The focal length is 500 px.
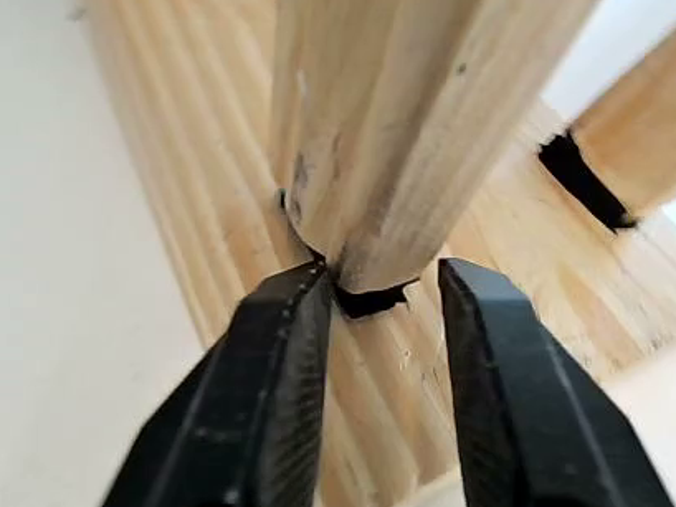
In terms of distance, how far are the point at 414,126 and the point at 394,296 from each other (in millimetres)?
59

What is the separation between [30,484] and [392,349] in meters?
0.07

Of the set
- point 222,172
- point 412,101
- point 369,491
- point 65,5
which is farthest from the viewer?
point 65,5

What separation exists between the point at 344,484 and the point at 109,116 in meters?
0.14

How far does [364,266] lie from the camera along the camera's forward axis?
96 millimetres

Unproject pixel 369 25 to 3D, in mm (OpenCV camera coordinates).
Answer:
(4, -30, 65)

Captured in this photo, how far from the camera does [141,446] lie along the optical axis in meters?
0.06

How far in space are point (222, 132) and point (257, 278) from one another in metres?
0.06

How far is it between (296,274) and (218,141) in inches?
3.32

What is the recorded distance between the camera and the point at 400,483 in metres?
0.10

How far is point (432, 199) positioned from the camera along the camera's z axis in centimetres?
8.2

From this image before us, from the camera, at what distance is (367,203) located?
0.273ft

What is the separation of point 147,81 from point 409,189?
13.4 centimetres

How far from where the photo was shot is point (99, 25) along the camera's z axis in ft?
0.66

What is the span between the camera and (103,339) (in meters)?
0.12

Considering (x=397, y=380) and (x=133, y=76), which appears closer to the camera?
(x=397, y=380)

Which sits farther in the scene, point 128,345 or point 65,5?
point 65,5

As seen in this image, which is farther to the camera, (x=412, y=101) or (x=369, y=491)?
(x=369, y=491)

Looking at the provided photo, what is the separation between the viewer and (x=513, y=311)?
0.235ft

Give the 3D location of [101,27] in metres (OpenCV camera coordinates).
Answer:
(-0.089, -0.086, 0.200)

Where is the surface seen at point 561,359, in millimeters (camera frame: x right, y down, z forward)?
(29, 14, 64)

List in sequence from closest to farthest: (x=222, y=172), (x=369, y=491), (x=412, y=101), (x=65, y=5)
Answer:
(x=412, y=101), (x=369, y=491), (x=222, y=172), (x=65, y=5)

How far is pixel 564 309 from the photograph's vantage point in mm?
136
